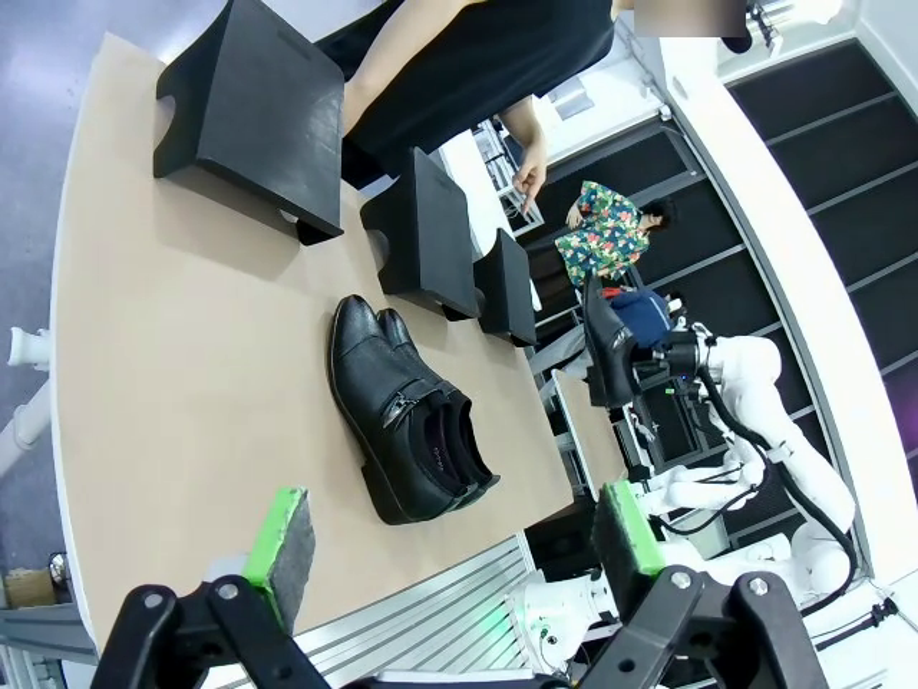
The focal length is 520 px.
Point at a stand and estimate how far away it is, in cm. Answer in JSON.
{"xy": [505, 284], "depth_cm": 114.0}
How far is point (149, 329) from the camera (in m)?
0.356
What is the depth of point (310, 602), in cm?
39.4
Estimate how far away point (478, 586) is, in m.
0.944
